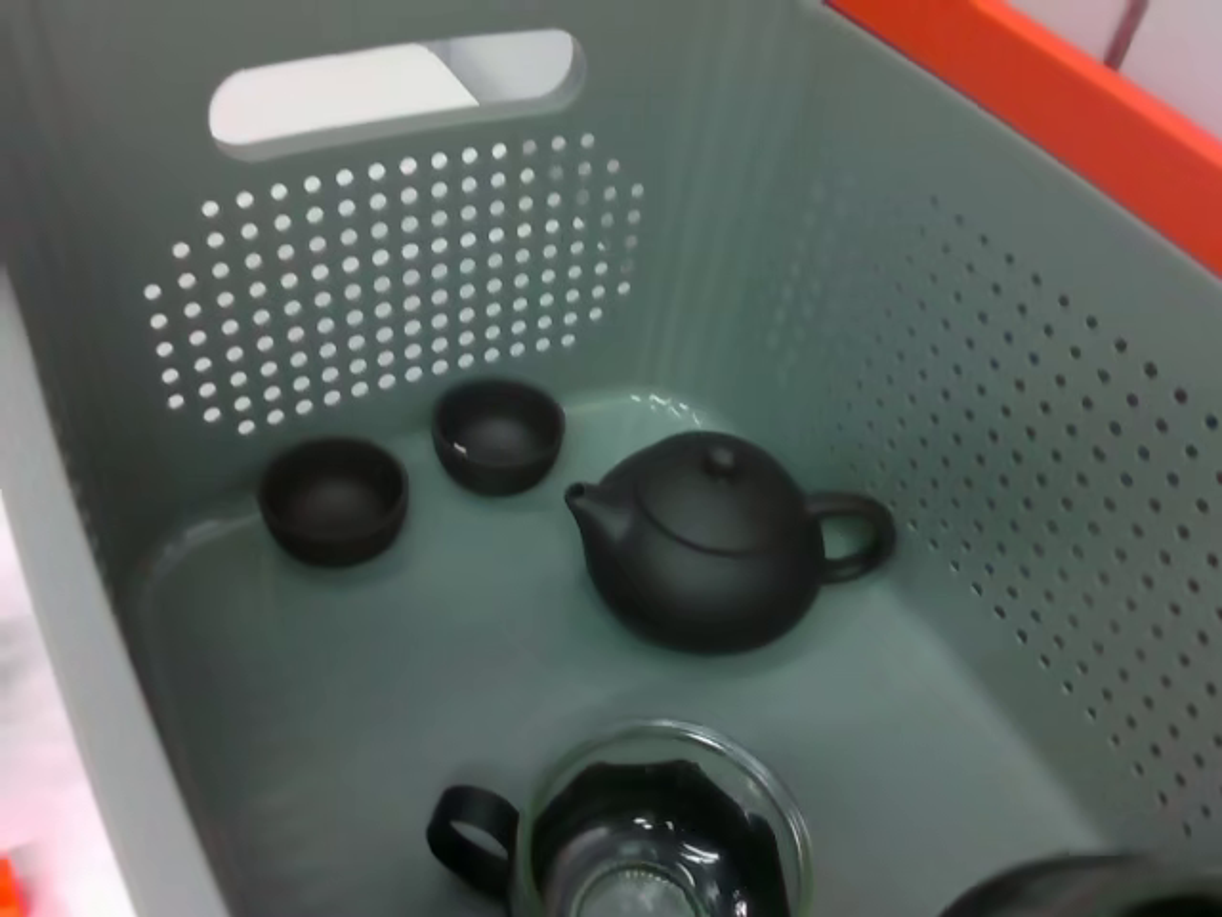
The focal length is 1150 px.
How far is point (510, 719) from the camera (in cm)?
36.7
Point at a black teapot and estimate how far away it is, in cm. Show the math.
Position in the image: (701, 535)
Edge pixels: (684, 434), (784, 633)
Size in pixels = √((784 − 684)² + (633 − 434)²) = 223 px
Actual size ≈ 7.4 cm
Distance from the camera = focal length × actual size ÷ size in pixels = 1150 × 7.4 ÷ 223 = 38.2 cm
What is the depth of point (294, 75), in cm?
60.7
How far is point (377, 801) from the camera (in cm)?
34.2
